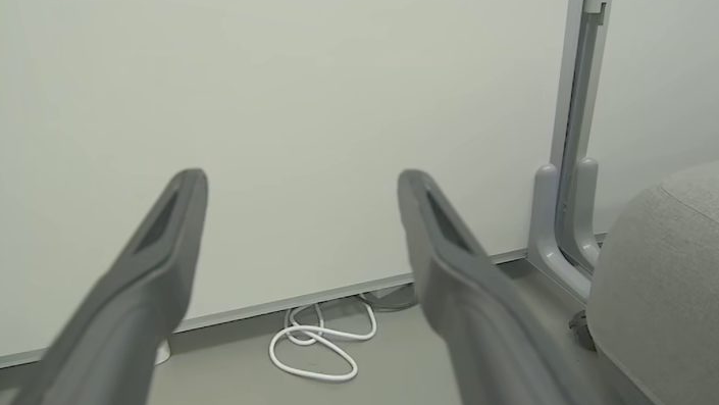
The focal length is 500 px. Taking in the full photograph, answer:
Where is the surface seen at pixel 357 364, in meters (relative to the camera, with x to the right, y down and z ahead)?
(-0.004, 0.255, 0.824)

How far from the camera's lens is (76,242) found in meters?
0.687

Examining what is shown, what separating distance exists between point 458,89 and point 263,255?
39.6 centimetres

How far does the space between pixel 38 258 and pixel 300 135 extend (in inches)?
16.24

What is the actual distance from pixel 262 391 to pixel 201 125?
411 mm

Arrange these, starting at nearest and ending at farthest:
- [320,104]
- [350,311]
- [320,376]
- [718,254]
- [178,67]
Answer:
[718,254] → [178,67] → [320,104] → [320,376] → [350,311]

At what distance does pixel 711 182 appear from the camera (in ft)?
1.890

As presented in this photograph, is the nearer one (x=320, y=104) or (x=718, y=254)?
(x=718, y=254)

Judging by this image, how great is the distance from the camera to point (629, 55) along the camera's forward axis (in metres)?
0.829

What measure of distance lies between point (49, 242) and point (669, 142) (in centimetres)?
105.1

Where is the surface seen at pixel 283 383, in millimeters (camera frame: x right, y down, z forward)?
(-118, 276, 793)

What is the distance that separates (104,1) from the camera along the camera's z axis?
1.836 ft

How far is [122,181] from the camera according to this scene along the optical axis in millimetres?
667

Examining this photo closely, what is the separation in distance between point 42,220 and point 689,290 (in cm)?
78.1

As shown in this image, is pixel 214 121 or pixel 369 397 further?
pixel 369 397

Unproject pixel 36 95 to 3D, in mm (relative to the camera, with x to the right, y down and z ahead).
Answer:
(-406, -133, 583)

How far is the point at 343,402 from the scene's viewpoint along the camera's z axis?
762mm

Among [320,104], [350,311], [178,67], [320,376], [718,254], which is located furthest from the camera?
[350,311]

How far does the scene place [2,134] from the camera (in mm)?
591

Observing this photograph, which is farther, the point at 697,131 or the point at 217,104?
the point at 697,131

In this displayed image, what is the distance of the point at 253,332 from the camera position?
88.9cm

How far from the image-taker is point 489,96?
78.5 cm

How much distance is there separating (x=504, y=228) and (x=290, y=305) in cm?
39.9
